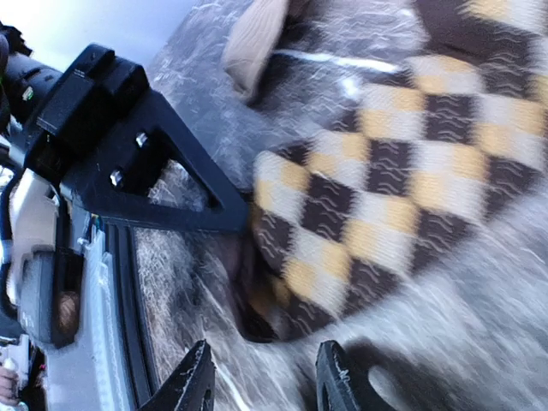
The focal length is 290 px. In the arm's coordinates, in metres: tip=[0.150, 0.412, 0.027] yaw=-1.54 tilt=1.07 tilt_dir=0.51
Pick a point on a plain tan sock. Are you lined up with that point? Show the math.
Plain tan sock: pixel (255, 33)
Going straight down, the gripper lands at: (299, 352)
Offset right in the picture: about 0.001 m
Offset up in the picture: about 0.173 m
Picture right, in the arm's axes = (cos(yaw), sin(yaw)) = (cos(-1.54), sin(-1.54)) = (0.031, -1.000)
Picture up, in the arm's axes = (-sin(yaw), cos(yaw)) = (1.000, 0.031)
Move = offset right * picture right + offset up * picture up = 0.001 * (0.031, -1.000) + 0.173 * (1.000, 0.031) = (0.173, 0.004) m
Goal = tip + move = (0.150, 0.412) + (0.173, 0.004) = (0.323, 0.416) m
Distance to move = sqrt(0.173^2 + 0.004^2) = 0.173 m
Lined up (within 0.02 m)? 0.173 >= 0.02, so no
